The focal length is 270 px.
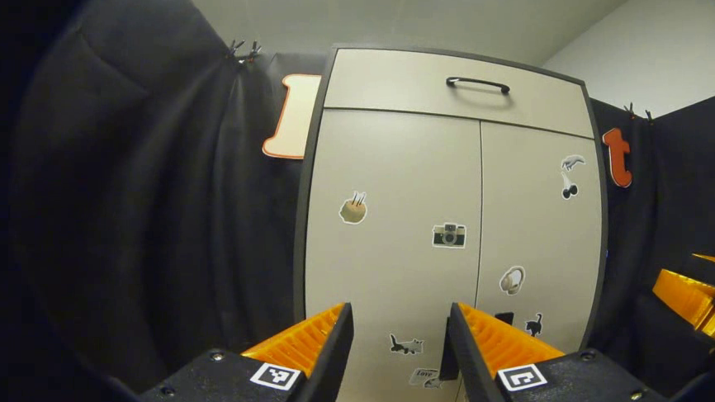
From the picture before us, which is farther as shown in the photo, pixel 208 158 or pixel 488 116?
pixel 208 158

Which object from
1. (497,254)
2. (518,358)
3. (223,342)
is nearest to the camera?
(518,358)

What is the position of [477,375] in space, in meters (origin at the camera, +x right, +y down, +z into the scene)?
(0.038, 0.072, 0.067)

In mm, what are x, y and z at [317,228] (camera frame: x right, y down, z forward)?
(-55, 42, 352)

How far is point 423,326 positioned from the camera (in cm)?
31.7

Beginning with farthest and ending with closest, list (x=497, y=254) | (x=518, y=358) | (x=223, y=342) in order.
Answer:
(x=223, y=342) > (x=497, y=254) > (x=518, y=358)

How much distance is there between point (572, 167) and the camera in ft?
1.039

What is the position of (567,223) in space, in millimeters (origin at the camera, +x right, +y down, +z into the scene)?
(314, 44, 306)

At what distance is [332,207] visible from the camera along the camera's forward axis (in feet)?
1.163

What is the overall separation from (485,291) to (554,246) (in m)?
0.132

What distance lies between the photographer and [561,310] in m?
0.287

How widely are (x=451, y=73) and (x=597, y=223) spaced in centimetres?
38.6

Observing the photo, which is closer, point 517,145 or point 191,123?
point 517,145

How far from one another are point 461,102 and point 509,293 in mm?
337

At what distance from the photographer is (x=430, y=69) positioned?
1.265ft

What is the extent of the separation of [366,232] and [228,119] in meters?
0.762

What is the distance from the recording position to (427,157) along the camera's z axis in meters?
0.353

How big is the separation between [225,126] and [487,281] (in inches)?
35.63

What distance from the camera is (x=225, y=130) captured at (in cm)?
80.4

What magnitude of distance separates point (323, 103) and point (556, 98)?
0.414 meters

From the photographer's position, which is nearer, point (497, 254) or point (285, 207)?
point (497, 254)

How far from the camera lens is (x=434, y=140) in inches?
14.01

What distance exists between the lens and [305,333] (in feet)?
0.347
